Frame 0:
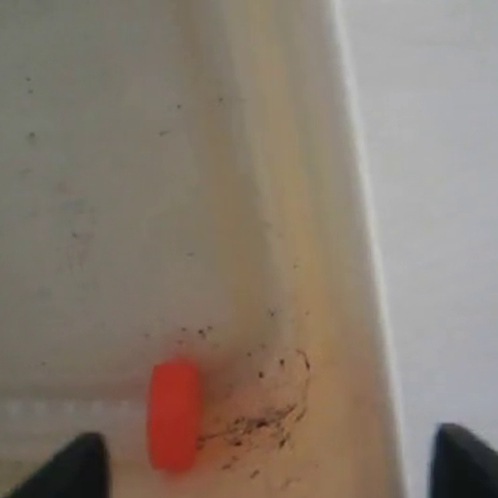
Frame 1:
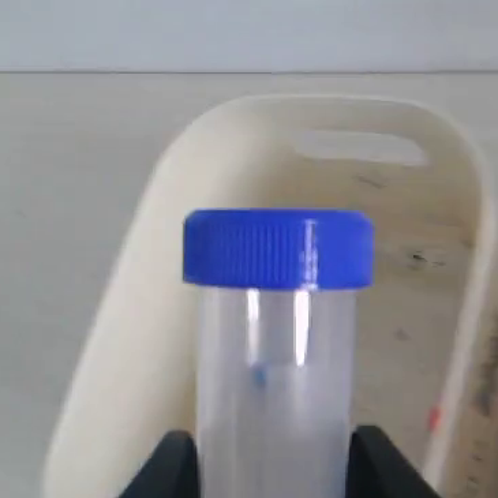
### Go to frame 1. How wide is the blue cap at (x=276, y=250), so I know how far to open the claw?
around 1 centimetre

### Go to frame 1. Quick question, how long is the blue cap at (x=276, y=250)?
around 3 centimetres

